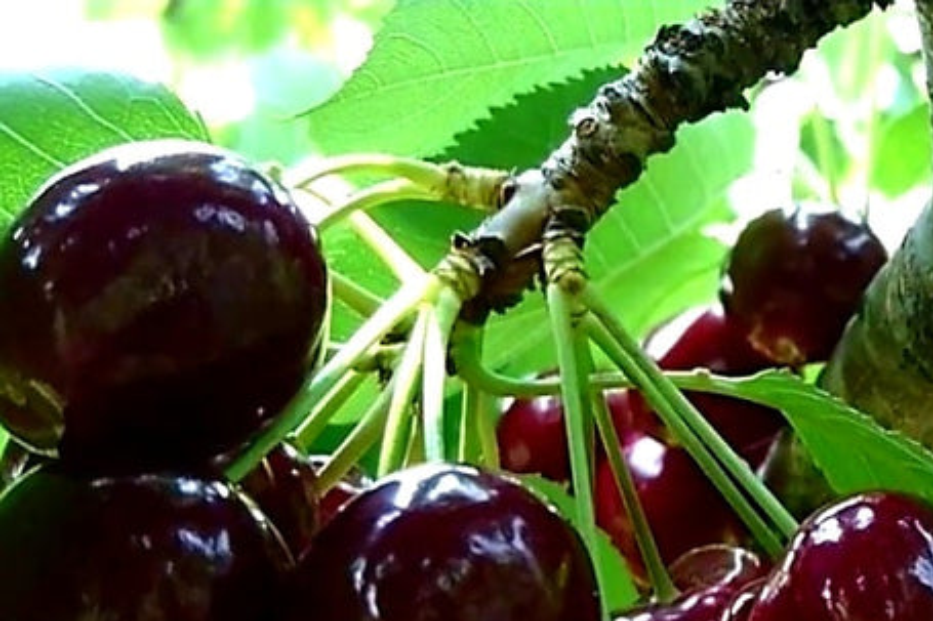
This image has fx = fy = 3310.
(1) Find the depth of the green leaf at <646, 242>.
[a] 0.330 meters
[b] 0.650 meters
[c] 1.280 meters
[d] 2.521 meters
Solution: [a]
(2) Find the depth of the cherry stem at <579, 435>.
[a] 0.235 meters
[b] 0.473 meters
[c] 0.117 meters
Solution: [a]
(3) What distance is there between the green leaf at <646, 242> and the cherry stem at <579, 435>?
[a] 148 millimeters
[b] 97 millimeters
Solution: [b]
